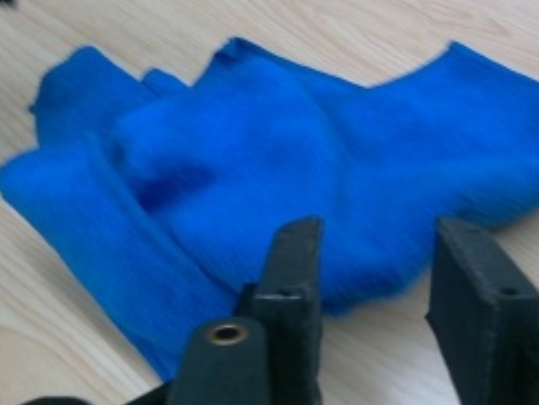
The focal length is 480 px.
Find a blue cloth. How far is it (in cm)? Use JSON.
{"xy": [171, 171], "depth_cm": 17.5}
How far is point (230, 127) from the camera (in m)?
0.185
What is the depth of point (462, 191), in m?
0.178
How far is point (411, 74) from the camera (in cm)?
24.5
